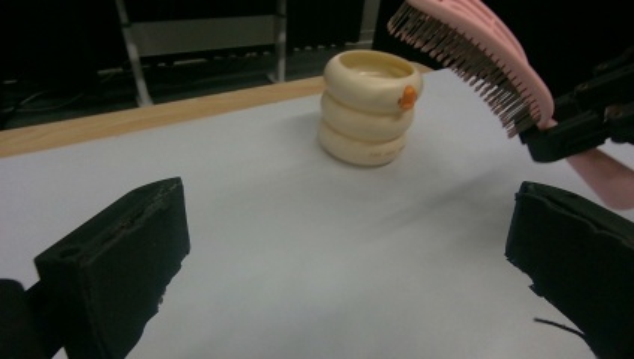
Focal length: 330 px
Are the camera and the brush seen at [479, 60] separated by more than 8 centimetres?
Yes.
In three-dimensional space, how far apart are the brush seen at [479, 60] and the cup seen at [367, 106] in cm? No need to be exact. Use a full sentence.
The distance separating the brush seen at [479, 60] and the cup seen at [367, 106] is roughly 12 centimetres.
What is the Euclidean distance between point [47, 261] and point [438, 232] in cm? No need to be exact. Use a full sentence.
Taking depth into account, point [47, 261] and point [438, 232] are 29 centimetres apart.
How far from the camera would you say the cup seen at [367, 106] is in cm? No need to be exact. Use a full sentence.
As far as I can tell, the cup seen at [367, 106] is 31 centimetres from the camera.
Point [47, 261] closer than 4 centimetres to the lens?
No.
